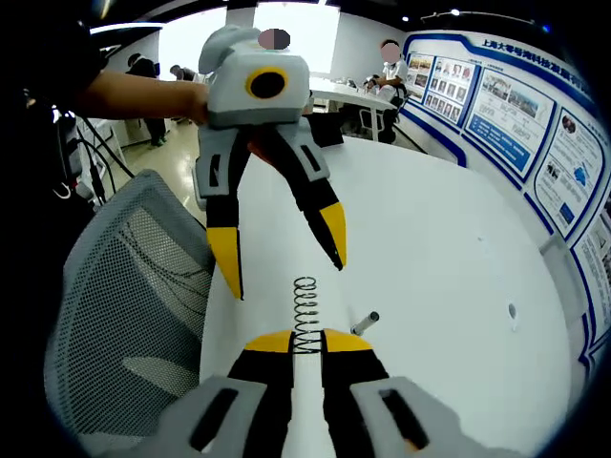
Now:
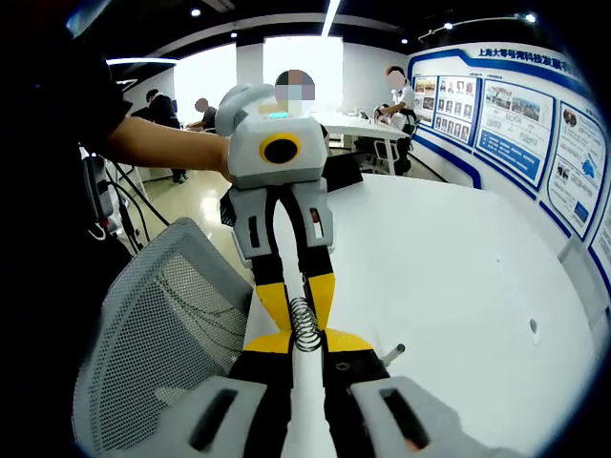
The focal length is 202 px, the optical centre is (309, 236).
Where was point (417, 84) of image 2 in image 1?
[412, 60]
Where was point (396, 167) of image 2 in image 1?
[380, 137]
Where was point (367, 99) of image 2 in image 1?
[357, 70]
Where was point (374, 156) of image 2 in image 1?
[358, 124]
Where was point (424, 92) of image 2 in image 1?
[418, 69]
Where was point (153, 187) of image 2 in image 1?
[130, 152]
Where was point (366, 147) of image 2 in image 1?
[350, 115]
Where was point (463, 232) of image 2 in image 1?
[445, 205]
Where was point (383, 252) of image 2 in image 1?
[360, 215]
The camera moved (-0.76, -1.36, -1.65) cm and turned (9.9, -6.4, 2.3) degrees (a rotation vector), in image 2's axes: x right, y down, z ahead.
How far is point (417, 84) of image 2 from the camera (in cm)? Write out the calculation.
Match in image 1: (412, 60)
Lens distortion: too large to triangulate
Depth by eye ≈ 276.5 cm
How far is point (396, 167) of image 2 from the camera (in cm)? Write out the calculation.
Match in image 1: (380, 137)
Lens distortion: too large to triangulate
Depth by eye ≈ 230.1 cm
